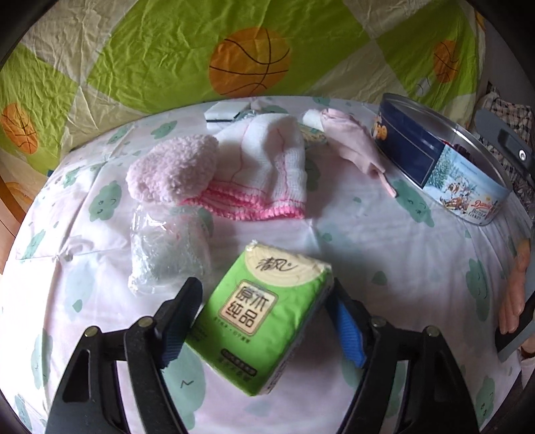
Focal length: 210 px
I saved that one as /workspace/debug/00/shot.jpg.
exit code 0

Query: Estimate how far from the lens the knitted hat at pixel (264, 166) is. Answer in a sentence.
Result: It's 156 mm away.
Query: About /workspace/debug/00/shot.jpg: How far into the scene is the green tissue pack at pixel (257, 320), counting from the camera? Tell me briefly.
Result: 79 mm, roughly.
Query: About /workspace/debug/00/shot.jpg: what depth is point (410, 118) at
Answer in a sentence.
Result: I'd say 157 mm.
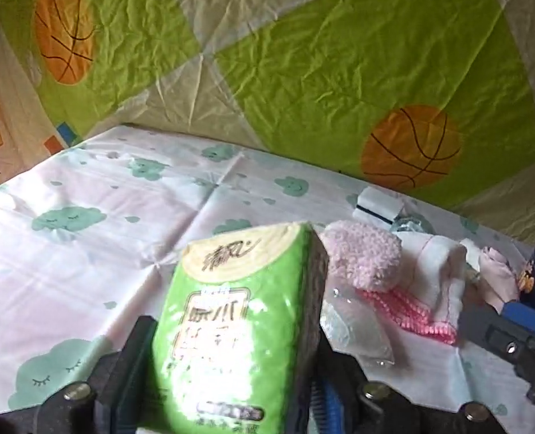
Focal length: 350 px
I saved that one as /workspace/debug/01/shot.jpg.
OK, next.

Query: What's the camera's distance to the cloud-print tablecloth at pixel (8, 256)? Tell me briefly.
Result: Roughly 209 mm from the viewpoint.
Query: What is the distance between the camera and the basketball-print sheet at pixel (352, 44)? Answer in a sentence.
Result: Its depth is about 409 mm.
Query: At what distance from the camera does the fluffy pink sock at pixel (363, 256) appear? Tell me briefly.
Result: 244 mm.
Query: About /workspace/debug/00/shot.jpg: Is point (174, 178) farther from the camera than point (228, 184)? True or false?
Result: false
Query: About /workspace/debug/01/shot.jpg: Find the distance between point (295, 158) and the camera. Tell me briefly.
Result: Close to 518 mm.
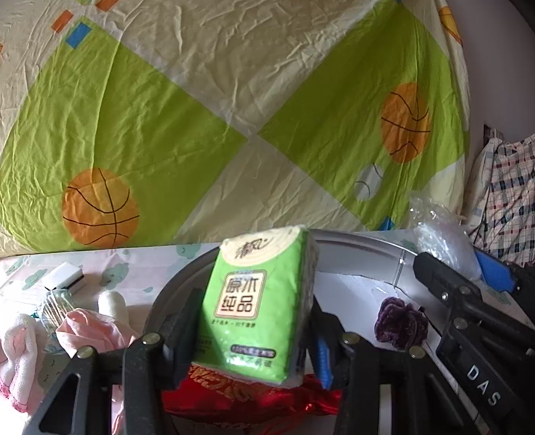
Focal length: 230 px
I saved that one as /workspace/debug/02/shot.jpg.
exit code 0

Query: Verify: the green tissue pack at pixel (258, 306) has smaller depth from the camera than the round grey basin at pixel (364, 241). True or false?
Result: true
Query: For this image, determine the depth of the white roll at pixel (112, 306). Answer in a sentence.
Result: It's about 183 mm away.
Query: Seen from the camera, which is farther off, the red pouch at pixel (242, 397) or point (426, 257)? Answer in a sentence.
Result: The farther one is point (426, 257).
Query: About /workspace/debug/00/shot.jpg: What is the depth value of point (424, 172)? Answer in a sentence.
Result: Its depth is about 169 mm.
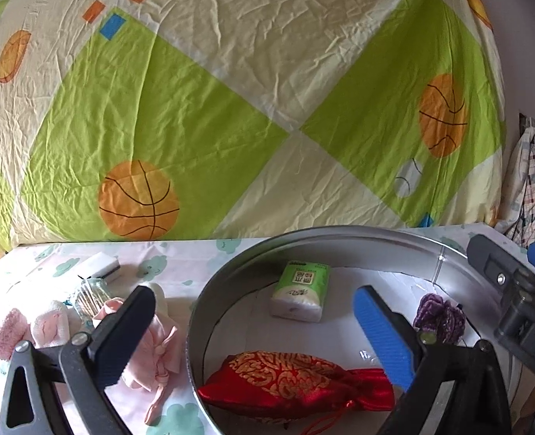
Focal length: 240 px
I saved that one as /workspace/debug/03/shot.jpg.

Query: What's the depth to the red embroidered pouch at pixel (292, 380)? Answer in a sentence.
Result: The red embroidered pouch at pixel (292, 380) sits about 109 mm away.
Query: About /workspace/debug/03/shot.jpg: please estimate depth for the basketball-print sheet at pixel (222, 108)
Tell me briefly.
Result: About 290 mm.
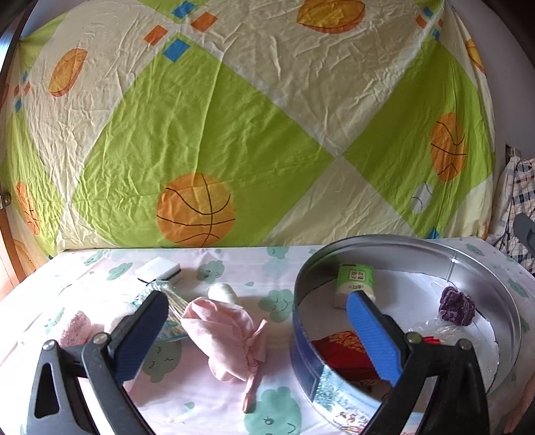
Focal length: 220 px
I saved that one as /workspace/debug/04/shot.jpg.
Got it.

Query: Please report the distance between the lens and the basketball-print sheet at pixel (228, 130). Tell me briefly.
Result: Around 309 mm.
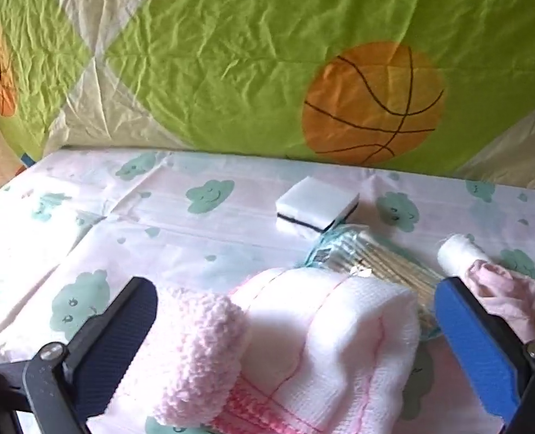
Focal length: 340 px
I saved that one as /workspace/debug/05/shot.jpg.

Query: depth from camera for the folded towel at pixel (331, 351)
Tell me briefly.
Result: 141 mm from the camera.
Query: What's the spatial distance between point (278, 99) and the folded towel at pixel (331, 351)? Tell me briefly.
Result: approx 255 mm
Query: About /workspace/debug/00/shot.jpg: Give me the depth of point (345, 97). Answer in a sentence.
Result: The depth is 369 mm.
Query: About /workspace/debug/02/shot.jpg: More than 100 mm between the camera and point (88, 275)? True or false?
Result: true
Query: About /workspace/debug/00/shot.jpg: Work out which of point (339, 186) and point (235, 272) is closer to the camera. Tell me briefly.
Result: Looks like point (235, 272).
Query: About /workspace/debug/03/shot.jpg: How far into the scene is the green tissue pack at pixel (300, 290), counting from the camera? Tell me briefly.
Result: 217 mm, roughly.
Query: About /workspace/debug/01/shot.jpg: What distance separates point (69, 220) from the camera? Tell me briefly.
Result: 269 mm or so.
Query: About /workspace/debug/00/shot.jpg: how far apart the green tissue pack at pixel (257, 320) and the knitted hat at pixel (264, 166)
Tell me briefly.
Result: Looks like 116 mm.
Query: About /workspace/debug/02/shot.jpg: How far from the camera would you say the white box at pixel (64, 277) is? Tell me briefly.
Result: Around 219 mm.
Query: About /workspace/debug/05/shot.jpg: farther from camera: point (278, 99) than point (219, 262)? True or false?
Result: true
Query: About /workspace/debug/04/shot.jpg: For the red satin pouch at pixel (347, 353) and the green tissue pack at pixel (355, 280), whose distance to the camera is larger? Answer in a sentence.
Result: The green tissue pack is further.
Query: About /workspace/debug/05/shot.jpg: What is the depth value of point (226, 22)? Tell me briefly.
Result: Approximately 280 mm.
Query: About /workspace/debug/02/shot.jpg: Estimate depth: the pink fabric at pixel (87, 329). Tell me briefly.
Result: 130 mm from the camera.
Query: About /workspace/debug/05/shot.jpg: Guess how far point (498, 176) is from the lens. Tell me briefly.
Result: Estimated at 345 mm.
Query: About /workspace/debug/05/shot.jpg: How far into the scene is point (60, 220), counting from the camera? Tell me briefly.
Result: 289 mm, roughly.
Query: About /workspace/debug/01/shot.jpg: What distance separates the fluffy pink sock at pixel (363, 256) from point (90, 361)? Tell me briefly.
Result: 191 mm
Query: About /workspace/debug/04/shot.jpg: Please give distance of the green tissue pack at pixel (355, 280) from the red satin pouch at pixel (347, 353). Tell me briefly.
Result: Just about 131 mm.
